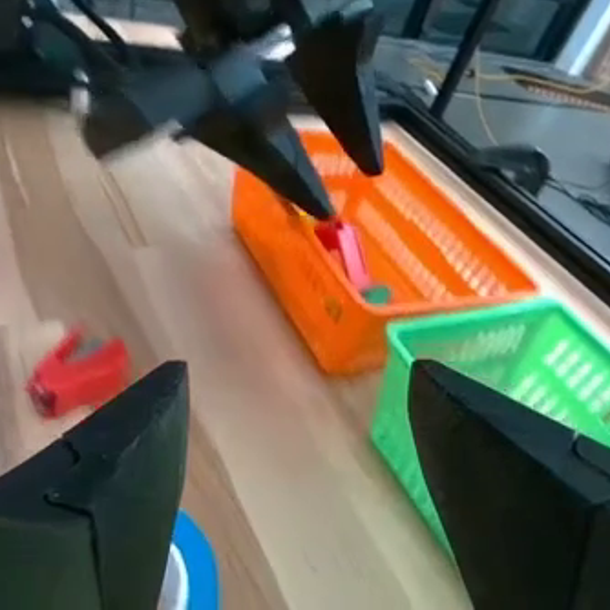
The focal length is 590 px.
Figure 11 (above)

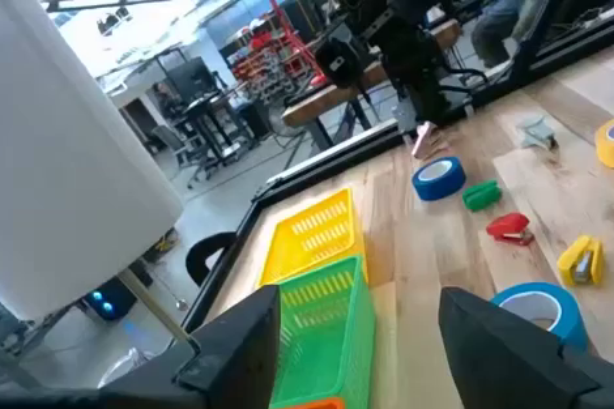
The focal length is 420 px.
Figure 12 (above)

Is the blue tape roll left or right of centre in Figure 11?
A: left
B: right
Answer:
A
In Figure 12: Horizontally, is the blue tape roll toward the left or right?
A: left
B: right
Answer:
B
